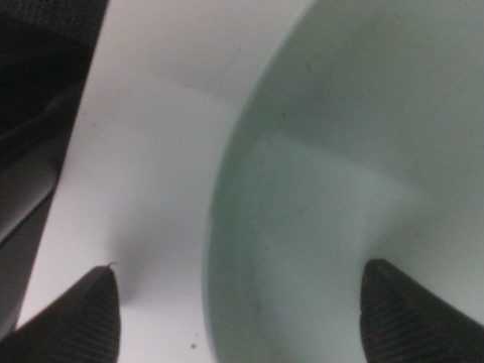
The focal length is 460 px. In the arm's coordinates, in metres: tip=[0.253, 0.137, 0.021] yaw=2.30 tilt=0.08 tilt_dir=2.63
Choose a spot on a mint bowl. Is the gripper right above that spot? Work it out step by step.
Mint bowl: pixel (376, 151)
Where the gripper would land: (235, 277)
Gap right in the image ≈ 0.037 m
Gap up in the image ≈ 0.037 m
Image right, in the arm's axes = (cos(yaw), sin(yaw)) = (cos(2.30), sin(2.30)) = (-0.666, 0.746)
Image up, in the arm's axes = (-sin(yaw), cos(yaw)) = (-0.746, -0.666)
Move = gap right · image right + gap up · image up = 0.037 · (-0.666, 0.746) + 0.037 · (-0.746, -0.666) = (-0.052, 0.003) m
Target = tip + move = (0.253, 0.137) + (-0.052, 0.003) = (0.201, 0.140) m
Length of the move = √((-0.052)² + 0.003²) = 0.052 m
Lined up (within 0.02 m)? 0.052 ≥ 0.02, so no
